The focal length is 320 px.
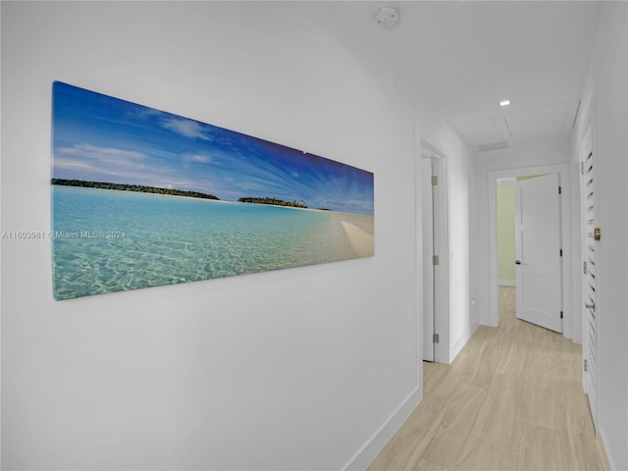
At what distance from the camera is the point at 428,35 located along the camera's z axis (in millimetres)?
1933

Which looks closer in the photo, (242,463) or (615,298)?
(242,463)

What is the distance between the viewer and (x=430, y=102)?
9.63ft

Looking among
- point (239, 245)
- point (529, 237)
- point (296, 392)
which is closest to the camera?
point (239, 245)

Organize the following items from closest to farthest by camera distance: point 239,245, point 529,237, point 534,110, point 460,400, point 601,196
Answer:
1. point 239,245
2. point 601,196
3. point 460,400
4. point 534,110
5. point 529,237

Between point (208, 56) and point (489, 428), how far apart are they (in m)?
2.78

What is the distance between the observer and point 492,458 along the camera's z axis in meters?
1.98

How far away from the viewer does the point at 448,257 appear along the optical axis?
3.35 metres

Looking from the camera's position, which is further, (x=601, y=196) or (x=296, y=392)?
(x=601, y=196)

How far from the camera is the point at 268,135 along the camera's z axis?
4.31ft

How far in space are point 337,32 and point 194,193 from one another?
4.27ft

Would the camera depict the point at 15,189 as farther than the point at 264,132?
No

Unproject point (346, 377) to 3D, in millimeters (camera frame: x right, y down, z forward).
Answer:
(178, 769, 1758)

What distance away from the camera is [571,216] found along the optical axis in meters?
4.05

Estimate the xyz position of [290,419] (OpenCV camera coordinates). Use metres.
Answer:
(-0.10, 0.81, 1.42)

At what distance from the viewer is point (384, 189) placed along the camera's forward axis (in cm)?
214

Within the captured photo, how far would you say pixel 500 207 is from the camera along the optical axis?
7.89 m

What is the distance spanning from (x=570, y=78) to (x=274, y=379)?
3.02 meters

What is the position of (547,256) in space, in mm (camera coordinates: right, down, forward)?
(3139, 284, 4363)

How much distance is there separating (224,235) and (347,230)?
0.78 meters

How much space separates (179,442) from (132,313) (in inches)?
17.7

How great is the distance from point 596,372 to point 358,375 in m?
1.63

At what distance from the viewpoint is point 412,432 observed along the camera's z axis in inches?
88.4
